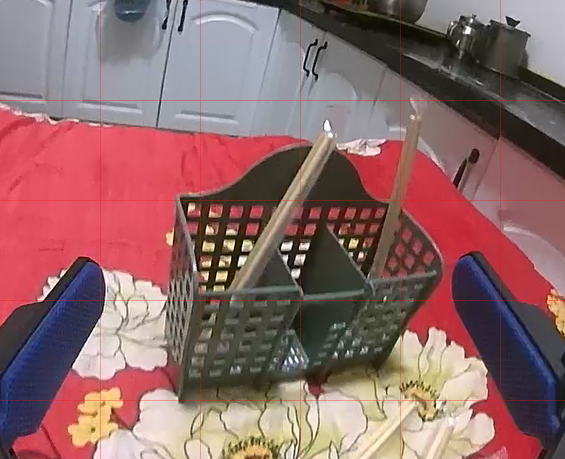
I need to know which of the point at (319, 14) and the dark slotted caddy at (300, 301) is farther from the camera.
The point at (319, 14).
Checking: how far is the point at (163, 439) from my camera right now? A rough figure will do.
243 mm.
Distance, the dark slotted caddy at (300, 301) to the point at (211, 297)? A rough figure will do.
54 mm.
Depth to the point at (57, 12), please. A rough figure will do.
1287 mm.
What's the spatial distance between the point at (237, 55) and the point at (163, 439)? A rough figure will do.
1599 mm.
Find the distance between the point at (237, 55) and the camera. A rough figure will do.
1606 mm.
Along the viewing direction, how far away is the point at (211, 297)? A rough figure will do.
226 mm.
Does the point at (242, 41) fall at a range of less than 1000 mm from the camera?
No.
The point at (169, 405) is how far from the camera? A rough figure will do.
267 mm.
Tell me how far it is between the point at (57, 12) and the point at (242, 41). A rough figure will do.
752 mm.
